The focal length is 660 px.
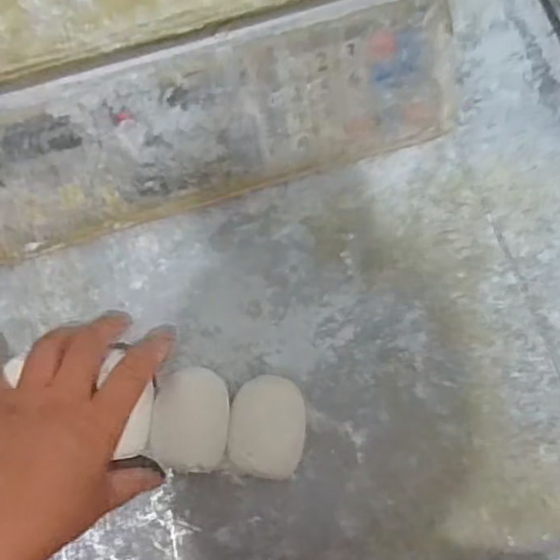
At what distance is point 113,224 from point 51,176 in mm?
49

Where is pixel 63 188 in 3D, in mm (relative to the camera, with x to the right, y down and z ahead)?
(-137, -57, 419)

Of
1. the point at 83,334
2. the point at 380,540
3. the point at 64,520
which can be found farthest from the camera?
the point at 380,540

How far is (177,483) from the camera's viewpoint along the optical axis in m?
0.43

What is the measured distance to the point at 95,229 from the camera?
0.44 m

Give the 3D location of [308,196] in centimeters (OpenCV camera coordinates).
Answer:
(2.0, -5.8, 47.0)

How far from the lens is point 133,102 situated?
0.40m

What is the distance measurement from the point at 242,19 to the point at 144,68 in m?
0.06

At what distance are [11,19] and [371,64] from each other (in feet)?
0.71

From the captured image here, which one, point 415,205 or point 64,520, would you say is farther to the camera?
point 415,205

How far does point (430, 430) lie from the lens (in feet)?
1.45

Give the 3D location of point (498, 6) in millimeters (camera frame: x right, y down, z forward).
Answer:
(164, -204, 512)

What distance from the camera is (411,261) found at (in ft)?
1.52

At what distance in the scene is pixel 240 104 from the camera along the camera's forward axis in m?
0.42

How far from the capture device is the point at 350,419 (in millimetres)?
447

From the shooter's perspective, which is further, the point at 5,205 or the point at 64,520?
the point at 5,205

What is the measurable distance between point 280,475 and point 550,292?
0.23 meters

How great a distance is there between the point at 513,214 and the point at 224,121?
0.21 metres

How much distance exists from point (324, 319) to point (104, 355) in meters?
0.15

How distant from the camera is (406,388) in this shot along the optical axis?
44.5cm

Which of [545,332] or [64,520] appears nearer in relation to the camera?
[64,520]

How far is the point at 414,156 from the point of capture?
0.48 meters

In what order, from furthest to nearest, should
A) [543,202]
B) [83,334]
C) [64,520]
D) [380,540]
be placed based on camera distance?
[543,202] > [380,540] > [83,334] > [64,520]
